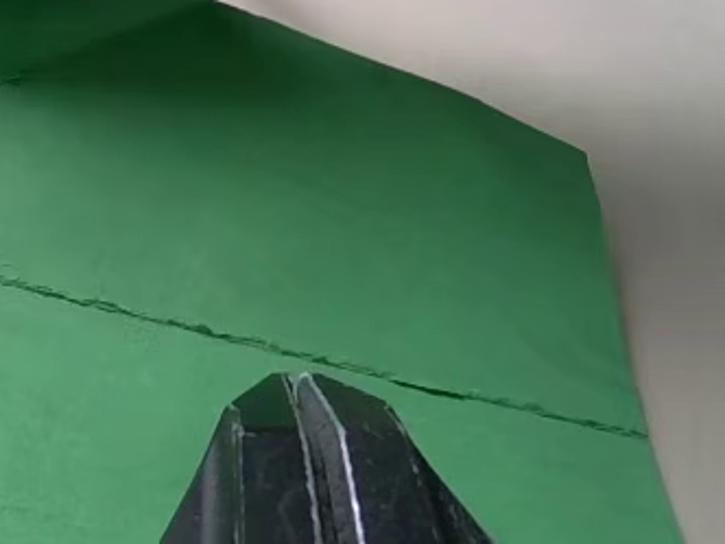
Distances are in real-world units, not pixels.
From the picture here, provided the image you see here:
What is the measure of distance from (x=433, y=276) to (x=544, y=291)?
2.3 cm

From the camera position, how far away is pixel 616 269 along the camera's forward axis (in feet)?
0.57

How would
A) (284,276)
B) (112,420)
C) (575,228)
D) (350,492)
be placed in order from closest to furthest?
1. (350,492)
2. (112,420)
3. (284,276)
4. (575,228)

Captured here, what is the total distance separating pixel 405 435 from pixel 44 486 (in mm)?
42

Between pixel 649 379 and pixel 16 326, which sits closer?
pixel 16 326

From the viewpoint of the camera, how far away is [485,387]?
0.13m

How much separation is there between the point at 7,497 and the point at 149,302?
36 millimetres

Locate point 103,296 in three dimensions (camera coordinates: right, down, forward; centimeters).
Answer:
(-3.5, 0.3, 11.2)

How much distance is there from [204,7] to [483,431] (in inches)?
3.95

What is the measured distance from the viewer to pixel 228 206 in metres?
0.13

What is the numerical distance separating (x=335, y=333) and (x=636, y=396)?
5.6cm

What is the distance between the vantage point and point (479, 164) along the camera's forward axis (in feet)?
0.57

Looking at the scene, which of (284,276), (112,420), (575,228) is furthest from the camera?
(575,228)

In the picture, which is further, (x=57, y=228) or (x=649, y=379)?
(x=649, y=379)

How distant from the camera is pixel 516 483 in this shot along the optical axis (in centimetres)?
12.0

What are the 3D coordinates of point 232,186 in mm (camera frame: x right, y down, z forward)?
(-21, -13, 137)

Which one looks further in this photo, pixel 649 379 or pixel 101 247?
pixel 649 379

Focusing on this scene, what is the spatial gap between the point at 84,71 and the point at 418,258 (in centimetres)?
6.4

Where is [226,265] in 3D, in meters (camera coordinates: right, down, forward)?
(-0.020, -0.001, 0.124)

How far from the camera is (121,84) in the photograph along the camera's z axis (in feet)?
0.47

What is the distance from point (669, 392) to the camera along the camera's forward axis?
0.15m

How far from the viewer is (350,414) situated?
7.4 cm

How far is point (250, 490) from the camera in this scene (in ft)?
0.21
